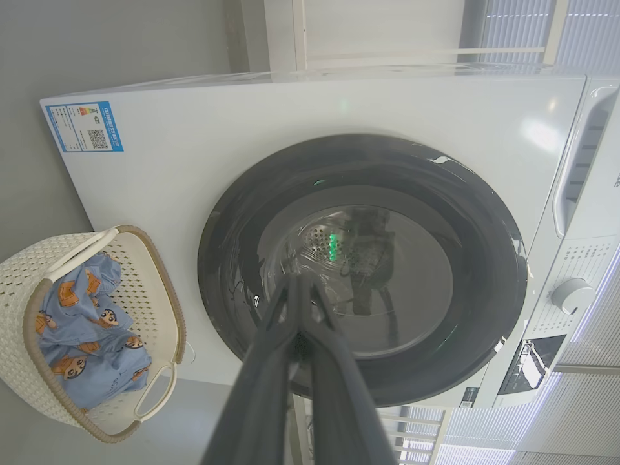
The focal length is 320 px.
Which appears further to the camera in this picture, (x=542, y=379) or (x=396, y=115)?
(x=542, y=379)

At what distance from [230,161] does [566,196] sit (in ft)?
1.381

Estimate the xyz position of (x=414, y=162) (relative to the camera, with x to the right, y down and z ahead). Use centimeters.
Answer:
(11.8, -7.9, 35.9)

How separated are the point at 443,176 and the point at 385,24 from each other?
70.7cm

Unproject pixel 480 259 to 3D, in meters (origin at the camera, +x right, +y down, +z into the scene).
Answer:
(0.222, 0.036, 0.418)

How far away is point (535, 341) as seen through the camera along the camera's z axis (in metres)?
0.513

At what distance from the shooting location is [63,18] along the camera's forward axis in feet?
1.447

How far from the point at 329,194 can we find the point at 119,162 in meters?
0.286

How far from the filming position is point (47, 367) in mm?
313

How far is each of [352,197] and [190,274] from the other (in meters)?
0.295

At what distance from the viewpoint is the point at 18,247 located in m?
0.395

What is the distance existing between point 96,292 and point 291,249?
291 millimetres

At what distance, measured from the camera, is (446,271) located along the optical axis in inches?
18.15

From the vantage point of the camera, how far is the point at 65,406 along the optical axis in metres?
0.340

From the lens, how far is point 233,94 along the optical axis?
367 millimetres

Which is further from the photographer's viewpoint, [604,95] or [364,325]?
[364,325]

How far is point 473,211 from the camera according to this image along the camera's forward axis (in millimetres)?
379

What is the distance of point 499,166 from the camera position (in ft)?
1.232

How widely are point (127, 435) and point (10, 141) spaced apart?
41.2cm

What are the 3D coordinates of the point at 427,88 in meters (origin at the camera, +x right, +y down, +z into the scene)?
(0.130, -0.159, 0.347)
